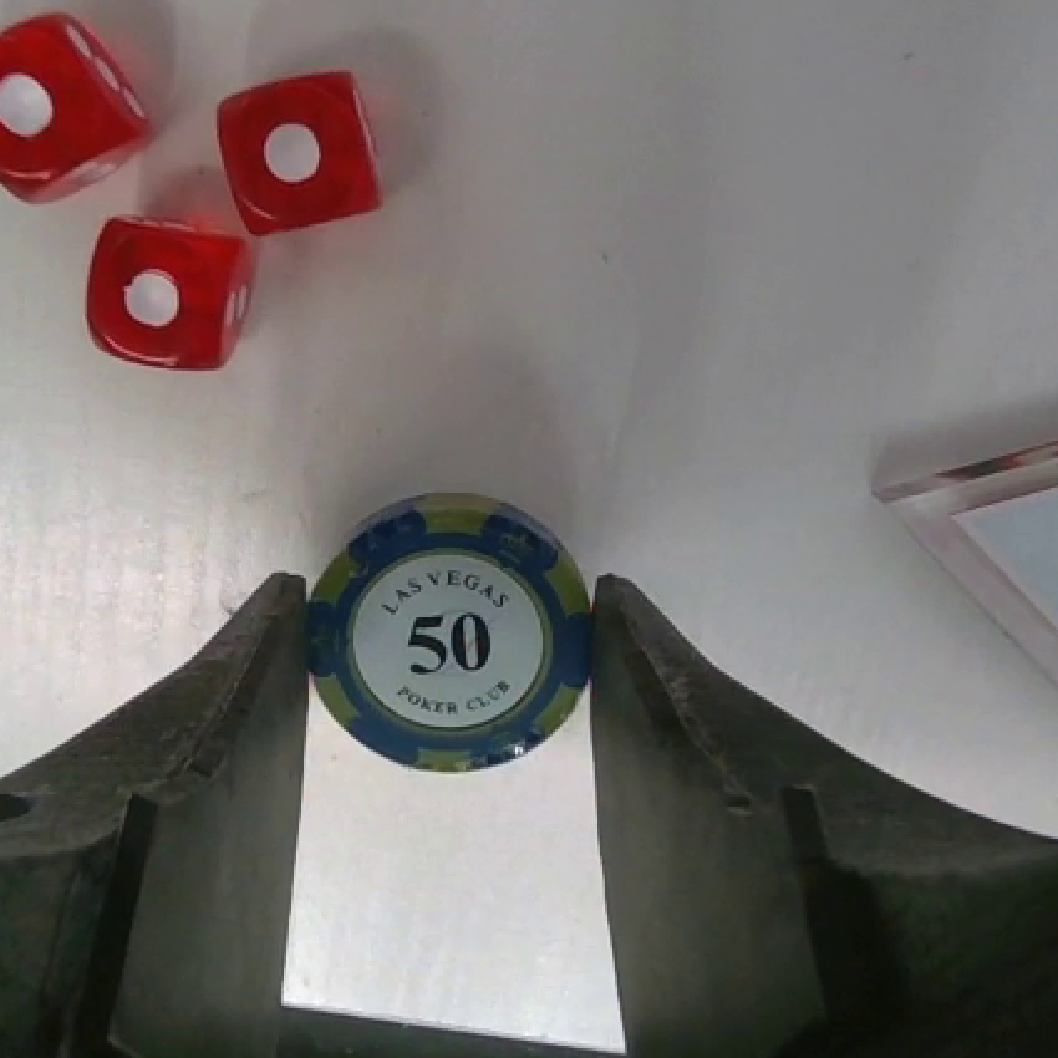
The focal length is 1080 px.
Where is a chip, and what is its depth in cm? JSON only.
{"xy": [446, 598], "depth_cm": 14.4}
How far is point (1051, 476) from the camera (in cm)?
15.5
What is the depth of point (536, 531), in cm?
14.3
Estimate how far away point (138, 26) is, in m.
0.14
